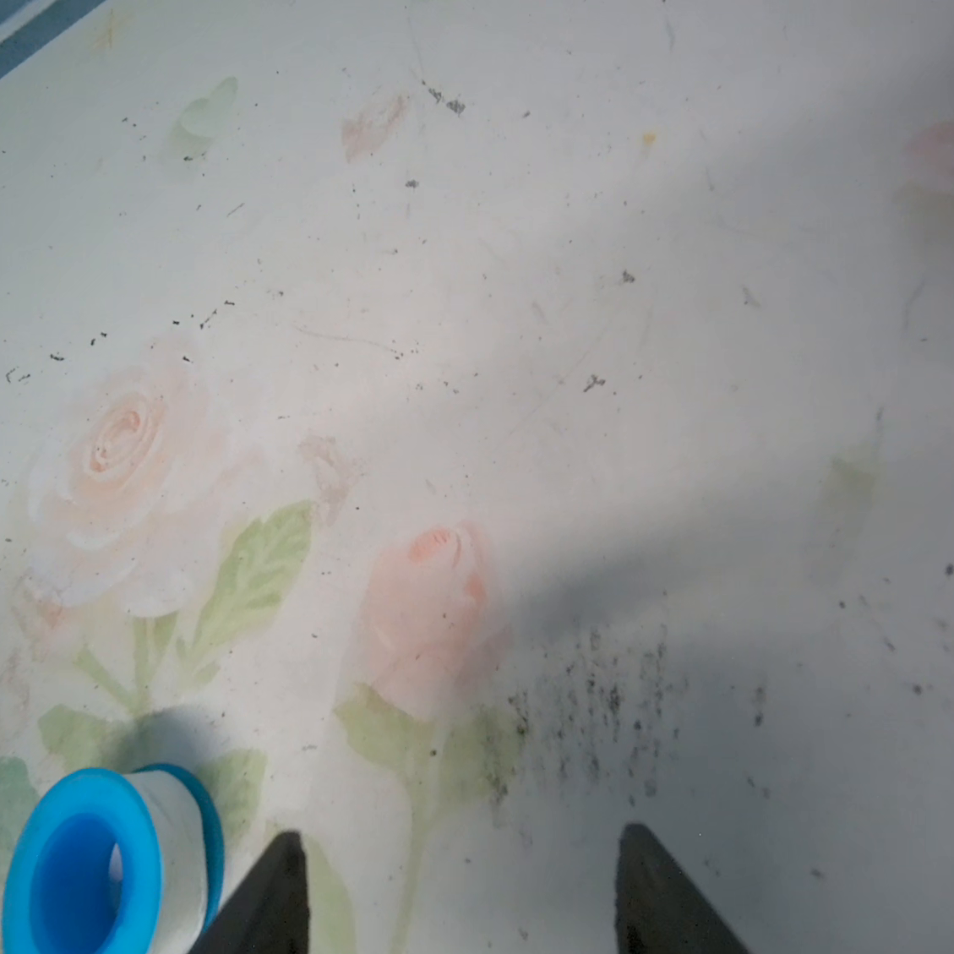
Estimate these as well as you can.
the blue roll at (x=104, y=886) side relative to gripper (left/right): left
the blue roll at (x=104, y=886) approach depth from the fingertips (mm): 39
the blue roll at (x=104, y=886) vert. offset from the gripper axis, wrist cam (mm; count down as positive): 71
